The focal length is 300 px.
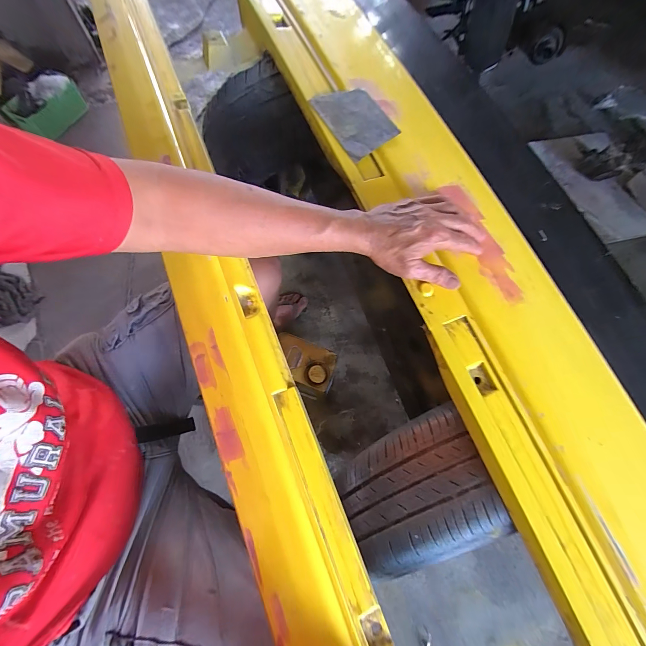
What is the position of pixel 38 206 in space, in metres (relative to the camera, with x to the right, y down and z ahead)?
(-0.202, -0.083, 0.214)

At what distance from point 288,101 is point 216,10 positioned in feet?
6.53

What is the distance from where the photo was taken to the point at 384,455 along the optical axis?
43.3cm

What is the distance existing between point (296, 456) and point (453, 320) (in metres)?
0.26

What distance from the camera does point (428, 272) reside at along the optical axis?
378 mm

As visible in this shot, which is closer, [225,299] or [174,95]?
[225,299]

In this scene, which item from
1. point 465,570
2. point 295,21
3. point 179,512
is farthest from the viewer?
point 465,570

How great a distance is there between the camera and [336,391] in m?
0.96

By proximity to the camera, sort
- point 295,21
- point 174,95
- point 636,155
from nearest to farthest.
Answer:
point 174,95 → point 295,21 → point 636,155

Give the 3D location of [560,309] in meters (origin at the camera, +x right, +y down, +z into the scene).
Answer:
(0.319, -0.018, 0.404)

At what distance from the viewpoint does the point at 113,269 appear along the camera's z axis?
3.643 feet

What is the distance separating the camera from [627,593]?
0.32m

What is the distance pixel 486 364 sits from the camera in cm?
38.0

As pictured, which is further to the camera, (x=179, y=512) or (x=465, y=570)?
(x=465, y=570)

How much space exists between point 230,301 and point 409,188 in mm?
316

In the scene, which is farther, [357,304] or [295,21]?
[357,304]

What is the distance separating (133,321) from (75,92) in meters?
1.60

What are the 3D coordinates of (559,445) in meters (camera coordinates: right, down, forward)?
(0.275, 0.142, 0.349)

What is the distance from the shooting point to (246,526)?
1.021 feet

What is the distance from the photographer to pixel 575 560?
0.32m

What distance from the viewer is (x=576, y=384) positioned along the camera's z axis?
1.216 ft

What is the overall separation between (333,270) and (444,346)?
2.571 feet

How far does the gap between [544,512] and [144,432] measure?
0.51 metres
